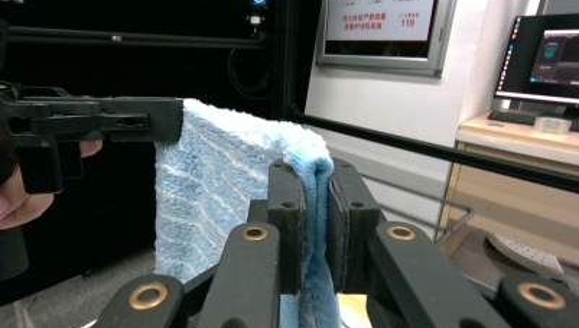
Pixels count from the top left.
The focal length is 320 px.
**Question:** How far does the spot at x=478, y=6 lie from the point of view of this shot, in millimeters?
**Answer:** roughly 1121 mm

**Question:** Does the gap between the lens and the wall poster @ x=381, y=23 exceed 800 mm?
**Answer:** yes

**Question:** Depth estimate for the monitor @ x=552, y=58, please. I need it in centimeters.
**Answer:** roughly 133.0 cm

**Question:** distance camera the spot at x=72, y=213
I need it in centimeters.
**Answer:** roughly 121.4 cm

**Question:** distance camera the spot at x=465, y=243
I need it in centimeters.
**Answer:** roughly 174.6 cm

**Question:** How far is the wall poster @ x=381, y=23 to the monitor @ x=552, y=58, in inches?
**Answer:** roughly 28.4 in

